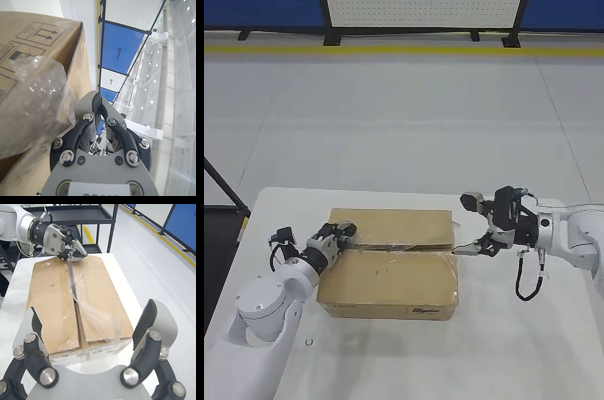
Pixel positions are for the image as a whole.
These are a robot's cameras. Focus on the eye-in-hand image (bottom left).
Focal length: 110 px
Give the depth of the black shelf rack at (81, 214) relative to the camera. [cm] Spell it out.
=> Seventy-nine centimetres.
the depth at the spot at (193, 259)? [cm] Spell it out.
=> One hundred ninety-five centimetres.
Which is farther out, the spot at (97, 211) or the spot at (132, 275)?
=> The spot at (132, 275).
